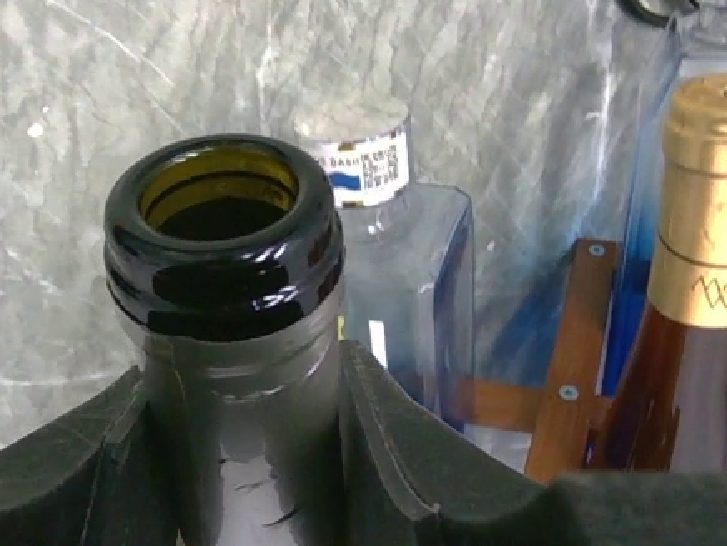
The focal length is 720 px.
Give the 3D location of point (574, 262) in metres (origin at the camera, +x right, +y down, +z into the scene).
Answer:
(0.106, -0.006, 0.381)

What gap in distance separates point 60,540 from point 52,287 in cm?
22.0

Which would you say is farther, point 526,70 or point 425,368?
point 526,70

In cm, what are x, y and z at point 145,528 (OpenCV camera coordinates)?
(-3.2, 3.7, 10.2)

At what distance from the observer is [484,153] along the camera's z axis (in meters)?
0.34

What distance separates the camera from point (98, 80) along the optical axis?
0.774 feet

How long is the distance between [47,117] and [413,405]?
0.606 feet

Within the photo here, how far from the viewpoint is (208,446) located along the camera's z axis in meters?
0.10

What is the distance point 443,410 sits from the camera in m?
0.24

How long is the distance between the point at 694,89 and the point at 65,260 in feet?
0.70

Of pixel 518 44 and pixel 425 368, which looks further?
pixel 518 44

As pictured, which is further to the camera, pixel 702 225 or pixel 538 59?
pixel 538 59

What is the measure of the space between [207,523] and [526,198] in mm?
282

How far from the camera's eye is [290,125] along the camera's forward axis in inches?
11.02

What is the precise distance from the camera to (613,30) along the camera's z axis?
0.33 m

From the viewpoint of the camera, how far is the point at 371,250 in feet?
0.69

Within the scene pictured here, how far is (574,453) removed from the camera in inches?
11.19

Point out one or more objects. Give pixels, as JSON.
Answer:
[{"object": "dark green glass wine bottle", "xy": [227, 290]}]
